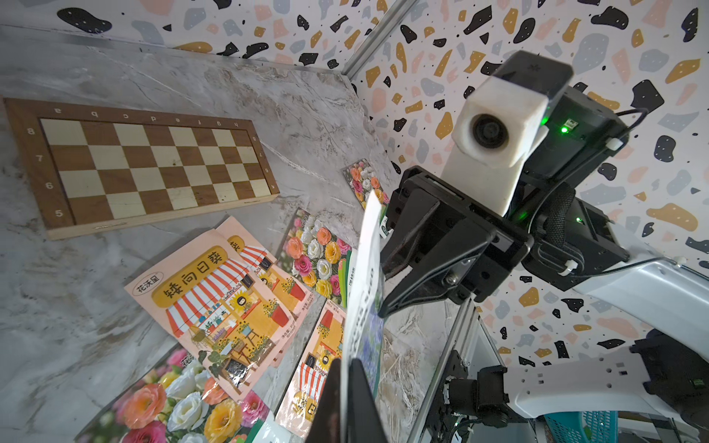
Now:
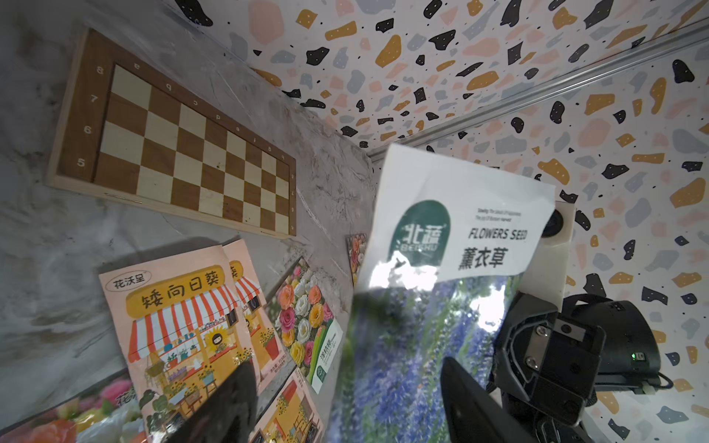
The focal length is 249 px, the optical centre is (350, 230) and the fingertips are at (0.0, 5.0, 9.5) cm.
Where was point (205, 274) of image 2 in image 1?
[207, 256]
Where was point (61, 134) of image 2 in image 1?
[34, 198]
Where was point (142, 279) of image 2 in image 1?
[157, 279]
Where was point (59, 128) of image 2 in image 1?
[28, 194]
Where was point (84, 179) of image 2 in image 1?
[68, 224]
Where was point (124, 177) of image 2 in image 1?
[98, 209]
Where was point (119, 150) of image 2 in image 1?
[81, 190]
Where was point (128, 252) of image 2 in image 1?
[140, 263]
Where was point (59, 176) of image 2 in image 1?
[51, 230]
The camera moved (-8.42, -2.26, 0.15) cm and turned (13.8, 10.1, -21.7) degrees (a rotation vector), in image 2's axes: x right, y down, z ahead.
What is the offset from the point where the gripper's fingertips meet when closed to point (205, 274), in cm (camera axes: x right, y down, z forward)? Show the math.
Same point in image 1: (207, 256)
Lens distortion: small
Without the rotation = (207, 256) rotated by (-13.8, -10.1, 21.7) degrees = (125, 251)
Parallax in x = 125 - 205 = -80 px
Pixels from centre = 125 - 350 = -225 px
Depth = (focal length * move right - pixels from centre * move ahead) / parallax = (249 * (-8.42) - (-225) * 0.15) / (-80) = (-2096.58 - (-33.75)) / (-80) = -2062.83 / (-80) = 25.8 cm
Right of the camera: about -15.0 cm
Down from the camera: about 4.2 cm
From the fingertips = (right, down, depth) - fingertips = (-15.0, 4.2, 25.8) - (0.0, 5.0, 9.5) = (-15.0, -0.8, 16.3) cm
Between the fingers? no
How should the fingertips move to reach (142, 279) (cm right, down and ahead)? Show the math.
Same point in image 1: (157, 279)
Lens distortion: small
Without the rotation = (157, 279) rotated by (-13.8, -10.1, 21.7) degrees = (45, 254)
Parallax in x = 45 - 142 = -97 px
Pixels from centre = 45 - 350 = -305 px
Depth = (focal length * move right - pixels from centre * move ahead) / parallax = (249 * (-8.42) - (-305) * 0.15) / (-97) = (-2096.58 - (-45.75)) / (-97) = -2050.83 / (-97) = 21.1 cm
Right of the camera: about -17.6 cm
Down from the camera: about 3.9 cm
From the fingertips = (right, down, depth) - fingertips = (-17.6, 3.9, 21.1) - (0.0, 5.0, 9.5) = (-17.6, -1.1, 11.6) cm
Between the fingers? no
